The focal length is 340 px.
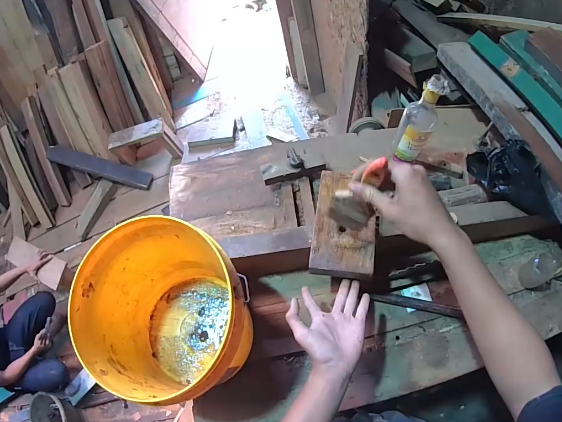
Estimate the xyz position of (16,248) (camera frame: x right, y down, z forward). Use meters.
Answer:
(-1.424, 0.151, 1.399)

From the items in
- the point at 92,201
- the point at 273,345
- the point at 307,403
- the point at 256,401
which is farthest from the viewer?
the point at 92,201

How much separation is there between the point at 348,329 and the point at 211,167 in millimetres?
522

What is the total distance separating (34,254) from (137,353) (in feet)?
3.936

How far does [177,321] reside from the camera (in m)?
0.648

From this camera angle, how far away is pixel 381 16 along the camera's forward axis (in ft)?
4.409

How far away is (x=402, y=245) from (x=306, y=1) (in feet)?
4.289

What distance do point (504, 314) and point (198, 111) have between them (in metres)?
2.055

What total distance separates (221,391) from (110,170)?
5.432ft

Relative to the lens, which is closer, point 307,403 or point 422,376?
point 307,403

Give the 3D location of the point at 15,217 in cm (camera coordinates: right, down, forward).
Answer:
(-179.4, -1.3, 177.4)

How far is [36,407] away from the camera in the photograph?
1.297 m

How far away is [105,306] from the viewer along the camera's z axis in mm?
507

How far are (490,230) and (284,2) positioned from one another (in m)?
1.425

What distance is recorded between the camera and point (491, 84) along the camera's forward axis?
737 millimetres

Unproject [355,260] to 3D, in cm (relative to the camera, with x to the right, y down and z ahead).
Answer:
(12.0, 8.0, 53.8)

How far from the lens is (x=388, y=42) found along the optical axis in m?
1.247

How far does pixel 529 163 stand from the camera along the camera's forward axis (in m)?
0.553

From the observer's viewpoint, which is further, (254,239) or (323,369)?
(254,239)

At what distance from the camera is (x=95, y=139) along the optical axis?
172.7 cm

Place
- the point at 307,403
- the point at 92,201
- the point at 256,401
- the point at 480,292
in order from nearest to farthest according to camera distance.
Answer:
the point at 480,292 < the point at 307,403 < the point at 256,401 < the point at 92,201

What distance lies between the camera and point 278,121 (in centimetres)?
183.4

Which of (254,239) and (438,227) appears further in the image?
(254,239)
